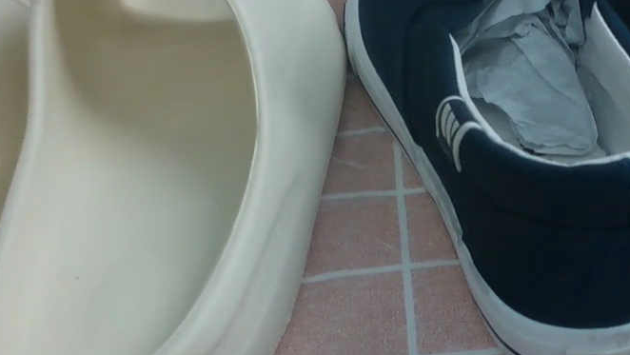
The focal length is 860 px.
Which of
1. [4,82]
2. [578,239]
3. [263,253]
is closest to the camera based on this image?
[578,239]

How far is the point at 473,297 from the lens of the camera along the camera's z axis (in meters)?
0.29

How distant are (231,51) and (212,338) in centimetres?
16.0

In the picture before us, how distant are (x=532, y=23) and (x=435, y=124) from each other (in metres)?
0.06

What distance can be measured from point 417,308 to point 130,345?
95mm

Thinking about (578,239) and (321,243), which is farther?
(321,243)

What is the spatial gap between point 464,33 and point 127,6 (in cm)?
16.1

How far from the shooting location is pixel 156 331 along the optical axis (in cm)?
29.7

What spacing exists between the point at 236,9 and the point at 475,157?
10.2 centimetres

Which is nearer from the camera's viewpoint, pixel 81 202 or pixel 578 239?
pixel 578 239

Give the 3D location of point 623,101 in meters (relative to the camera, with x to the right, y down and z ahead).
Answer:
(0.094, -0.024, 0.255)

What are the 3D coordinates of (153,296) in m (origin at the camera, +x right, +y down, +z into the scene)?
(-0.055, 0.041, 0.308)

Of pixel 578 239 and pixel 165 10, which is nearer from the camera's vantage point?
pixel 578 239

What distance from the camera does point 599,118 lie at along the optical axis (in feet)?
0.92

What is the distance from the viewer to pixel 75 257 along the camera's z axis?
315 mm

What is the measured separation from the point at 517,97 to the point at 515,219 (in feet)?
0.24

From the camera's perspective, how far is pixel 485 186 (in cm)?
23.6

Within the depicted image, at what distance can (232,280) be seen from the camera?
0.26 m

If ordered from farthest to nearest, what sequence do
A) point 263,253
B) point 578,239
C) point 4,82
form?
point 4,82 > point 263,253 > point 578,239

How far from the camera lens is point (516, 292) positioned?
0.808ft

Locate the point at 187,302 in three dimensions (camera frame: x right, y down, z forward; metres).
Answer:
(-0.043, 0.043, 0.304)

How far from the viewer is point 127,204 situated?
335mm

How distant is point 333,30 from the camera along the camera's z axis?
1.223 feet
